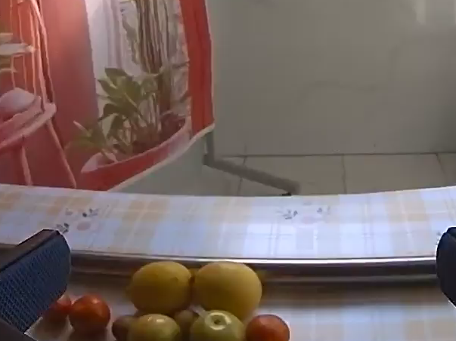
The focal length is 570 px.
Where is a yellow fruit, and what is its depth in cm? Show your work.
Location: (231, 287)
Edge pixels: (194, 276), (260, 297)
Apparent size = √((260 - 194)² + (297 - 276)²) = 69 px
Actual size ≈ 6.3 cm
Distance from the camera = focal length × actual size / apparent size = 570 × 6.3 / 69 = 52.0 cm
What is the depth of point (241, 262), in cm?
50.7
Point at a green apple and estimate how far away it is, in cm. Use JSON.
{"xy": [218, 334], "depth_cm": 44.3}
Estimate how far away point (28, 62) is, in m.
1.018
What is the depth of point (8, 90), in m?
0.990
